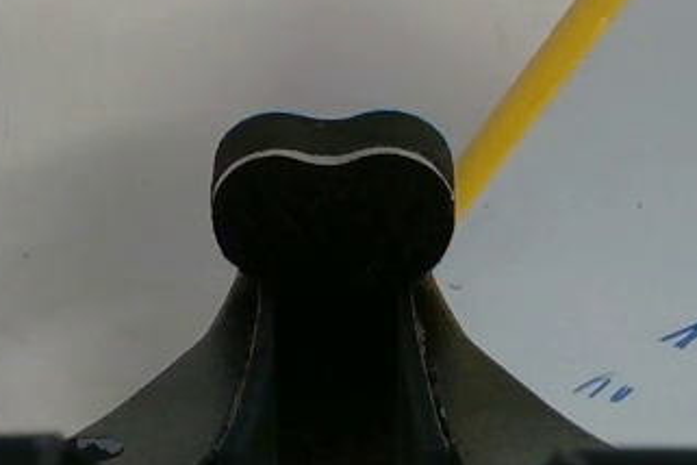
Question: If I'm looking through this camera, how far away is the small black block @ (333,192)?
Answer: ~129 millimeters

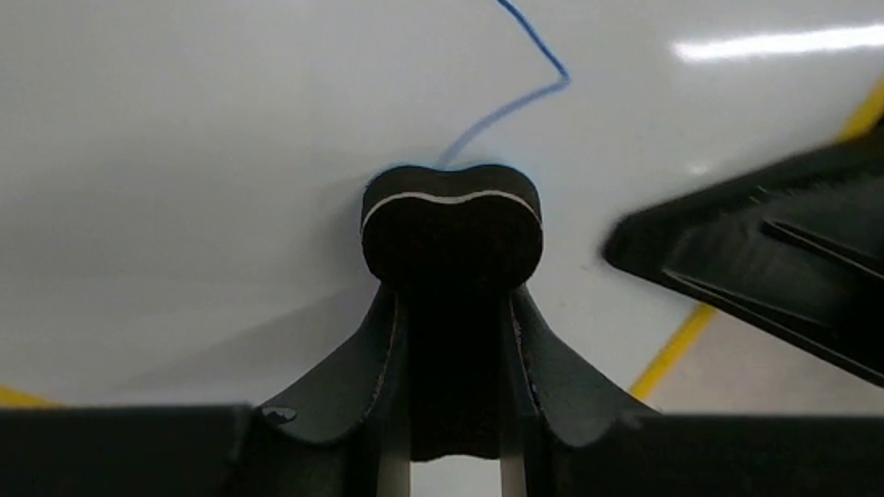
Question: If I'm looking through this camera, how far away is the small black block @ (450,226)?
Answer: ~127 millimeters

